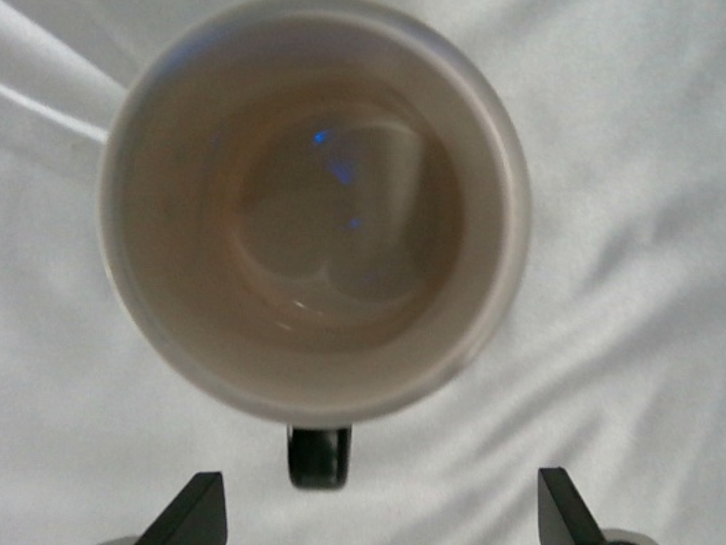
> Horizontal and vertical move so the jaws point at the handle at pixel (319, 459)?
0.019 m to the left and 0.007 m up to line up with the handle at pixel (319, 459).
